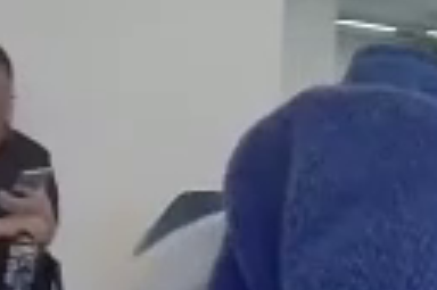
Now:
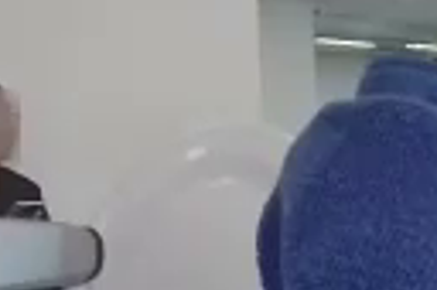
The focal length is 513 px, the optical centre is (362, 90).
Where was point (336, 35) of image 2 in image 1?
[358, 18]
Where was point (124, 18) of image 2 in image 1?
out of view
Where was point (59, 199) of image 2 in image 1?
[69, 165]
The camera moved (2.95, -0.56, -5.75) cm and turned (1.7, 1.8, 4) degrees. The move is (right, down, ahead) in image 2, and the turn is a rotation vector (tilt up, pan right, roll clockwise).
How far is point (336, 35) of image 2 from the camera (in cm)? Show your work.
Same point in image 1: (358, 18)
Lens distortion: small
Without the rotation = (358, 18) rotated by (-1.7, -1.8, -4) degrees = (337, 34)
Disparity in x = 337 - 336 = 1 px, too small to triangulate
Depth by eye ≈ 666.9 cm
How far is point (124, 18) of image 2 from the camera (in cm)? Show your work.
Same point in image 1: out of view, so can't triangulate
Depth by eye ≈ 180.7 cm
